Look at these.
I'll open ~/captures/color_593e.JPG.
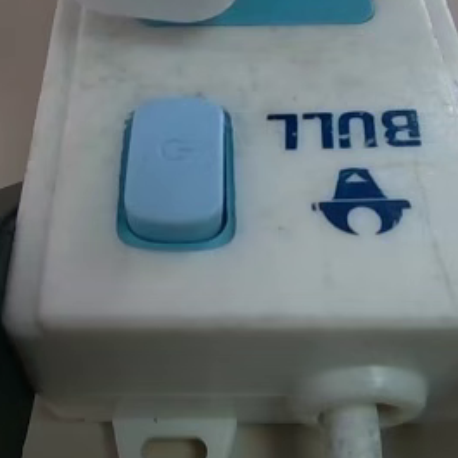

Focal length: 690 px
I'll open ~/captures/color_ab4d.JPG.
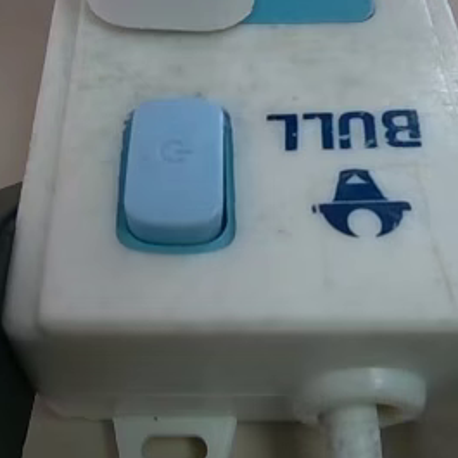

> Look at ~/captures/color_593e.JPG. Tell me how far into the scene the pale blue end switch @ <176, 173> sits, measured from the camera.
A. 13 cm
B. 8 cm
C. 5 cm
B
